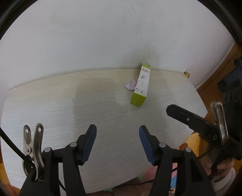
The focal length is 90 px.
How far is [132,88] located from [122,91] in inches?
1.39

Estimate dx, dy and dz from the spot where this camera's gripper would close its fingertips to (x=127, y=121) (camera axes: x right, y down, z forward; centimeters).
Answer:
(2.5, 1.8, 13.3)

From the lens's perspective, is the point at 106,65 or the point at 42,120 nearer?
the point at 42,120

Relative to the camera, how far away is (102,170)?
181mm

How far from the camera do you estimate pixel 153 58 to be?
1.179ft

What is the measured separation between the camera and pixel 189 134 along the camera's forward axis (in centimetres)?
29.4

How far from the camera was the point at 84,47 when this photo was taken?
0.228m

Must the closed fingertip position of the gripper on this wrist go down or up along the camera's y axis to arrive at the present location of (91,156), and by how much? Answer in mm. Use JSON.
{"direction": "down", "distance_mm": 97}

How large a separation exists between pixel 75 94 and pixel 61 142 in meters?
0.153

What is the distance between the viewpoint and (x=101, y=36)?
217 mm

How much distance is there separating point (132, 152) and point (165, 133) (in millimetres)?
134

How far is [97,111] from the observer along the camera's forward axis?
0.257 metres

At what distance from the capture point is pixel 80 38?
0.199m

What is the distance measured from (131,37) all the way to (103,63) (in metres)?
0.136

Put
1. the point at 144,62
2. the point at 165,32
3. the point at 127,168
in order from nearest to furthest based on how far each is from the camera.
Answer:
1. the point at 127,168
2. the point at 165,32
3. the point at 144,62

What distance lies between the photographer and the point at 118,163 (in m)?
0.199

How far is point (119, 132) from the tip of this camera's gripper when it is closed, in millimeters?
121

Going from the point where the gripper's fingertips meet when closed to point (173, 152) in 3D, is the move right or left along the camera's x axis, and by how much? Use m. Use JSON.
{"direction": "right", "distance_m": 0.050}

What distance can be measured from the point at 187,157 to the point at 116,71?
0.350 m

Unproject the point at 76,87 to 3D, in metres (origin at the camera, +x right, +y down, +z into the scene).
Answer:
(-0.140, -0.048, 0.280)

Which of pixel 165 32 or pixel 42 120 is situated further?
pixel 165 32

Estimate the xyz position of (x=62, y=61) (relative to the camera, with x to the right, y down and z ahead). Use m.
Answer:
(-0.179, -0.132, 0.232)

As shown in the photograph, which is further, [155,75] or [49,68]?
[155,75]

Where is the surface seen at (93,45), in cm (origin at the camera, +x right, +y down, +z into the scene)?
(-7.8, -17.1, 23.5)

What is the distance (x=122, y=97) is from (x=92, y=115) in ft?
0.375

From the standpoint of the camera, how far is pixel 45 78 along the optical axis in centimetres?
26.2

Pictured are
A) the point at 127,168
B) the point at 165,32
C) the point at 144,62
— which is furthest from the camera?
the point at 144,62
